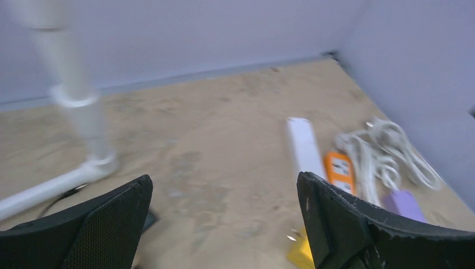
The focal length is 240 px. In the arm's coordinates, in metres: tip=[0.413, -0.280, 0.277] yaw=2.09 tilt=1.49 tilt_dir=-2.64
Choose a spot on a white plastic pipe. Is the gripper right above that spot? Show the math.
White plastic pipe: at (40, 13)
Where the gripper would land: (198, 257)
Error right in the image: about -0.148 m
Error up in the image: about 0.109 m
Image right, in the arm's axes = (cos(yaw), sin(yaw)) = (cos(2.09), sin(2.09)) = (-0.496, 0.868)
Image up, in the arm's axes = (-sin(yaw), cos(yaw)) = (-0.868, -0.496)
Move = error right * image right + error up * image up = -0.148 * (-0.496, 0.868) + 0.109 * (-0.868, -0.496) = (-0.021, -0.183) m
Goal = tip + move = (0.413, -0.280) + (-0.021, -0.183) = (0.392, -0.463) m
Distance to move = sqrt((-0.021)^2 + (-0.183)^2) = 0.184 m
Lined up (within 0.02 m)? 0.184 >= 0.02, so no
